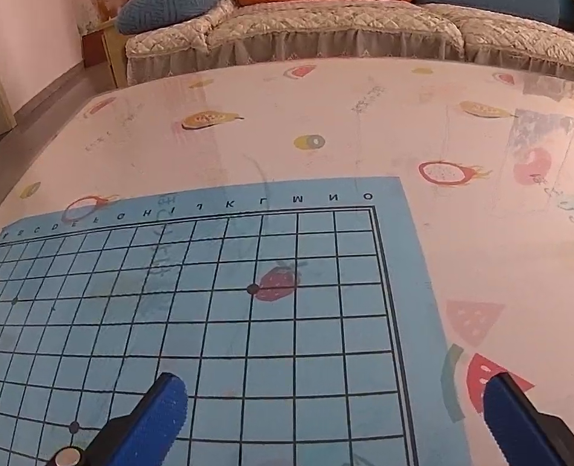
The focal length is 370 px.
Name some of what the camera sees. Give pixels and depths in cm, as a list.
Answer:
- long sofa (334, 34): 92.2 cm
- blue grid sheet (189, 326): 17.8 cm
- table (545, 242): 19.5 cm

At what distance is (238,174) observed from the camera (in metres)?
0.274

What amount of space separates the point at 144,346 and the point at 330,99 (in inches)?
11.69

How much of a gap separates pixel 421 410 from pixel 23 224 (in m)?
0.337

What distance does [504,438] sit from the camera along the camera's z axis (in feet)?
0.256

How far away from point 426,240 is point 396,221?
2.3 cm

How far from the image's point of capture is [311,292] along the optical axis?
18.6 centimetres

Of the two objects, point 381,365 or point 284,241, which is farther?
point 284,241

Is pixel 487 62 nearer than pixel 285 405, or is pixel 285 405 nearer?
pixel 285 405

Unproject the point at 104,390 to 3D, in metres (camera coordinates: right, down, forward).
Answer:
(-0.092, 0.072, 0.155)

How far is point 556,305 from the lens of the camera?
0.160 meters

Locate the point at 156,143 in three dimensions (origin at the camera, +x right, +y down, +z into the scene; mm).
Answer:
(-125, -86, 335)

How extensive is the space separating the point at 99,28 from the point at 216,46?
275.0 cm

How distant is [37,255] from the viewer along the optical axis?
0.239 m

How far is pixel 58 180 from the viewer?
12.59 inches

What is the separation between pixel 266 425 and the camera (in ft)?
0.450

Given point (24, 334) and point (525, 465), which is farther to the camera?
point (24, 334)

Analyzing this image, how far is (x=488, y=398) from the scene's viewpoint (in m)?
0.092
